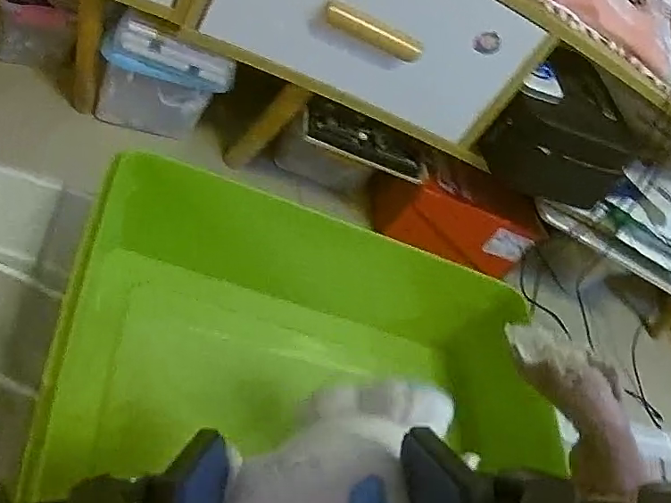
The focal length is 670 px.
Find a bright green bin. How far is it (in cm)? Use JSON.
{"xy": [216, 299], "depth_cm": 37.2}
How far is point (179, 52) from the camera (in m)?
0.772
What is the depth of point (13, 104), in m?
0.799
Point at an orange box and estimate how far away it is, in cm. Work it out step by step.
Position in the image: (459, 214)
Edges: (375, 180), (535, 241)
Size in the image = sqrt((535 - 375)**2 + (241 - 180)**2) = 171 px
True size ~ 26.5 cm
Depth = focal length * true size / size in the image = 670 * 26.5 / 171 = 103.8 cm
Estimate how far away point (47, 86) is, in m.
0.847
